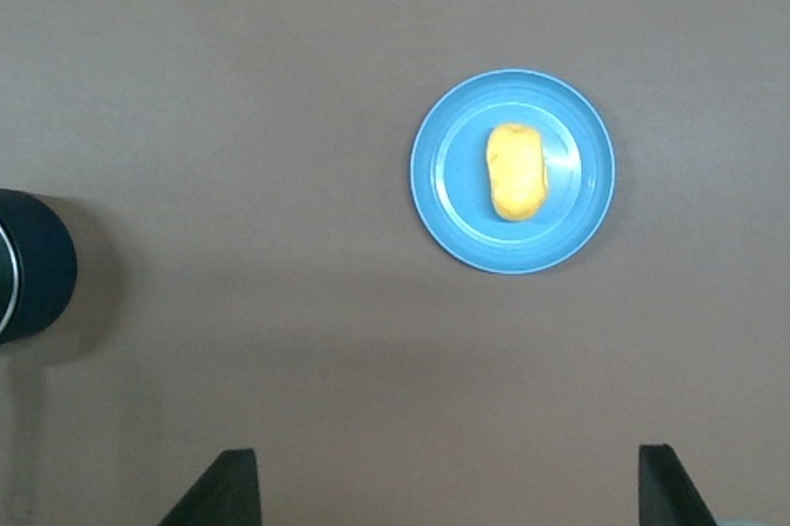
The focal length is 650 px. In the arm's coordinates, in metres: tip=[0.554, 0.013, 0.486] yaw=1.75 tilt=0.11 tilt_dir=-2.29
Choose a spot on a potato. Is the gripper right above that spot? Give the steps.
Potato: pixel (518, 171)
Spot straight below the gripper: (509, 269)
Offset right in the picture ≈ 0.011 m
Offset up in the picture ≈ 0.094 m
Picture right, in the arm's axes = (cos(yaw), sin(yaw)) = (cos(1.75), sin(1.75)) = (-0.178, 0.984)
Picture up, in the arm's axes = (-sin(yaw), cos(yaw)) = (-0.984, -0.178)
Move = offset right × picture right + offset up × picture up = 0.011 × (-0.178, 0.984) + 0.094 × (-0.984, -0.178) = (-0.094, -0.006) m
Target = tip + move = (0.554, 0.013) + (-0.094, -0.006) = (0.460, 0.007) m
Length of the move = √((-0.094)² + (-0.006)²) = 0.094 m
Lined up (within 0.02 m)? 0.094 ≥ 0.02, so no
